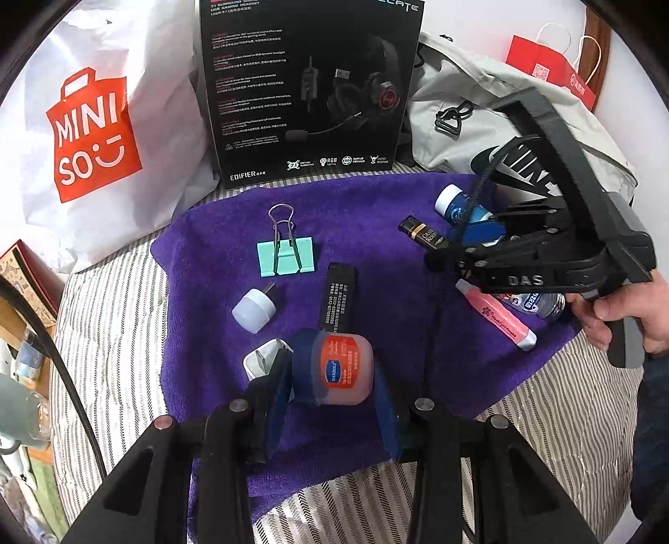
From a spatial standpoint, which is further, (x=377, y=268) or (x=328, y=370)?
(x=377, y=268)

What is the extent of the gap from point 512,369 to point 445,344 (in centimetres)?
6.5

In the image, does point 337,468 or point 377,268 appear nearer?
point 337,468

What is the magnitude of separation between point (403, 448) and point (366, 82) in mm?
288

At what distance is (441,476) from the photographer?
1.86 inches

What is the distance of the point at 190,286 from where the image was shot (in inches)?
6.22

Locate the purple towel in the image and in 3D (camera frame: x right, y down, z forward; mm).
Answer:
[356, 218], at (23, -66, 230)

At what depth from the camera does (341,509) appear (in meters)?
0.11

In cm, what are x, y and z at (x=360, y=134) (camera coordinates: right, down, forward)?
(3.3, -17.3, 24.7)

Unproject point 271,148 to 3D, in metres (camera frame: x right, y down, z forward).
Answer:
(-0.061, -0.148, 0.234)

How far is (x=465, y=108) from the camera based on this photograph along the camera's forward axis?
0.723ft

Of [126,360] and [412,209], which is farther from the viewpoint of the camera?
[412,209]

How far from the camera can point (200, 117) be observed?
0.18 m

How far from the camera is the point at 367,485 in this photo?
0.401 ft

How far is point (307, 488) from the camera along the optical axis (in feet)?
0.39

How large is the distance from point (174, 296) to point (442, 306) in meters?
0.20

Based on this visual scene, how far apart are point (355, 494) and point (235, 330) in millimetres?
133

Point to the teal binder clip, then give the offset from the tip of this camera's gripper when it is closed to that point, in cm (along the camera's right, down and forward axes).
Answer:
[287, 255], offset (-3.2, -6.0, 5.8)

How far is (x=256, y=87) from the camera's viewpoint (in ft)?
0.57

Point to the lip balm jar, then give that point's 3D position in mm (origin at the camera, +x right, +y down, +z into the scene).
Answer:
(344, 368), at (6, 33, 104)
